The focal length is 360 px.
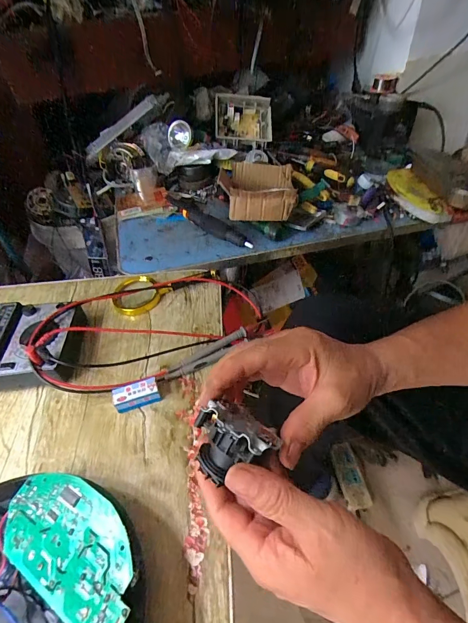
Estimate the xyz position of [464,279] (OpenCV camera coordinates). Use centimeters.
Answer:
(61.3, -8.6, 94.6)

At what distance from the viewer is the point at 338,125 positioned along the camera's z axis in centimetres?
83.5

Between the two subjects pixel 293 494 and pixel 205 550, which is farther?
pixel 205 550

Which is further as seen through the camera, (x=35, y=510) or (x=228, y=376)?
(x=35, y=510)

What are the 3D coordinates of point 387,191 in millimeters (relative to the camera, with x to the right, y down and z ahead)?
(296, -232, 688)

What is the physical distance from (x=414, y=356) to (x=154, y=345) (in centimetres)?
30.0

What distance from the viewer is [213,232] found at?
0.62 m

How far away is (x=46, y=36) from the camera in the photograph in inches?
28.00

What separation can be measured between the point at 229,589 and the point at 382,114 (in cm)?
88.7

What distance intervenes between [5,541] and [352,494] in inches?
24.84

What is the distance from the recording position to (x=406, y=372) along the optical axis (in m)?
0.32

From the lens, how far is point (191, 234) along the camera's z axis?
2.046ft

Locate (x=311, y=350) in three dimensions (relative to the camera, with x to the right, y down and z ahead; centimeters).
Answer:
(6.1, 3.1, 28.3)

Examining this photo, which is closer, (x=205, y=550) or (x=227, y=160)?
(x=205, y=550)

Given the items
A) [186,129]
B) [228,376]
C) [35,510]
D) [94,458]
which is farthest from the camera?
[186,129]

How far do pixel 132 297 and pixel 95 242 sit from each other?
0.44m

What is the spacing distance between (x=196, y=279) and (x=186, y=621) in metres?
0.38

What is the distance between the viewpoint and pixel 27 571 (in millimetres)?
277

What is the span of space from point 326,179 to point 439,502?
0.65 m

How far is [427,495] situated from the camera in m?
0.70

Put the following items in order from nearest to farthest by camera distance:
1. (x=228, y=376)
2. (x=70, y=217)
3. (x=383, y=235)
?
(x=228, y=376) < (x=383, y=235) < (x=70, y=217)

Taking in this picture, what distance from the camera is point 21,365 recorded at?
41.0 cm

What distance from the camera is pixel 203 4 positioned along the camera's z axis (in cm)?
76.3
